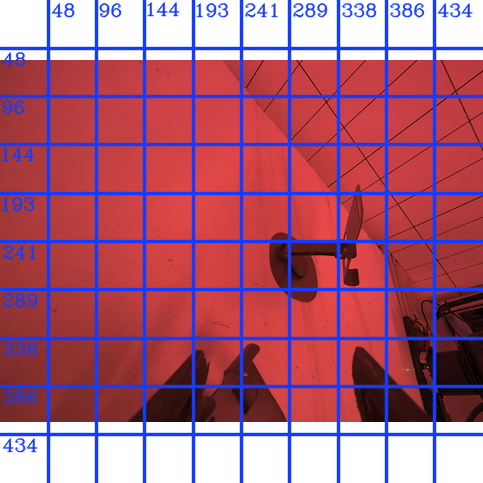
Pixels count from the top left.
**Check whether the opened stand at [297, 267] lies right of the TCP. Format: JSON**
{"answer": true}

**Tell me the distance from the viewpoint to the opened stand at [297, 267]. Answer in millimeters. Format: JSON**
{"answer_mm": 241}

